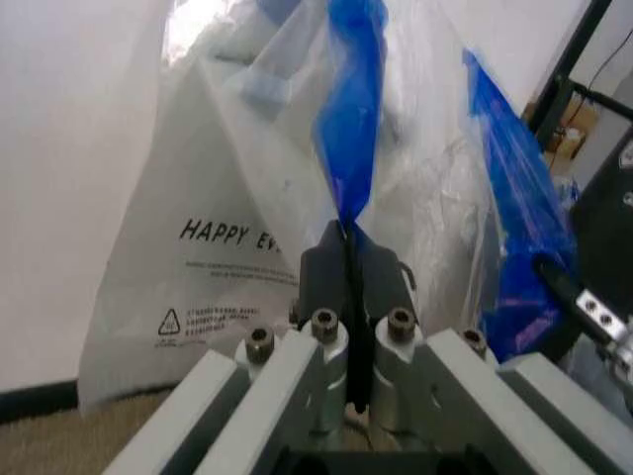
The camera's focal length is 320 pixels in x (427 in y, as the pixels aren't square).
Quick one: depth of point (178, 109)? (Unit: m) 0.326 m
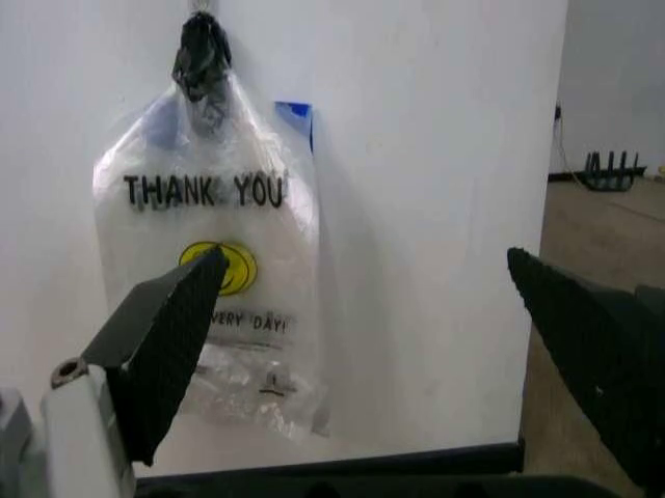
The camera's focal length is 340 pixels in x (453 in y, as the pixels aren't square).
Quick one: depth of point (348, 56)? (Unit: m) 0.472 m
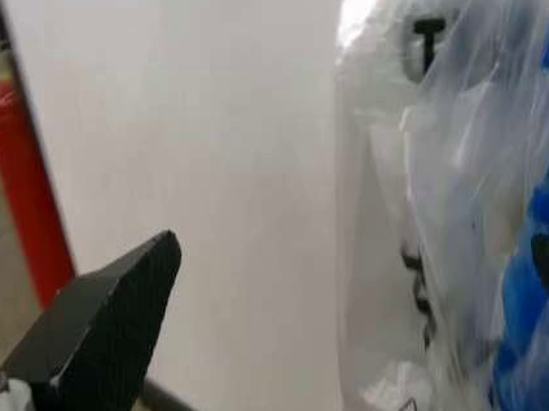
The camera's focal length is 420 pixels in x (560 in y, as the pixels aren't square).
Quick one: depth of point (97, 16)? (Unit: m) 0.537 m
